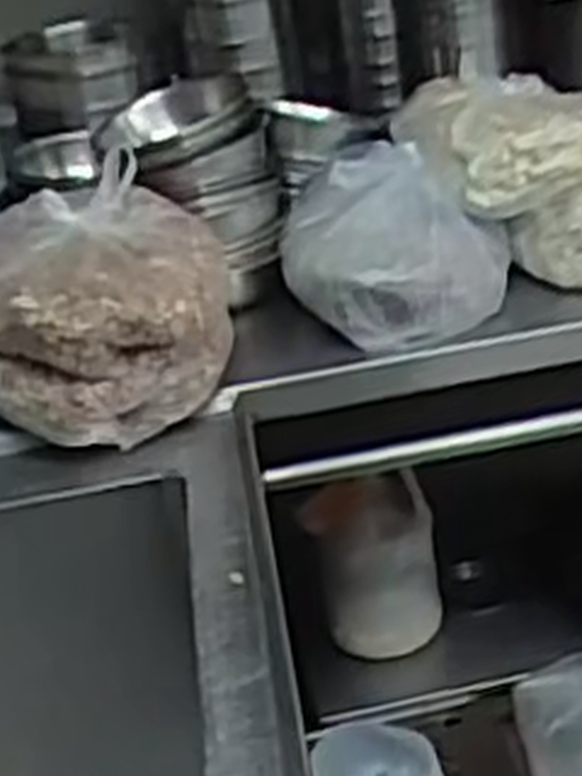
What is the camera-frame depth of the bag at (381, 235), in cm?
130.4
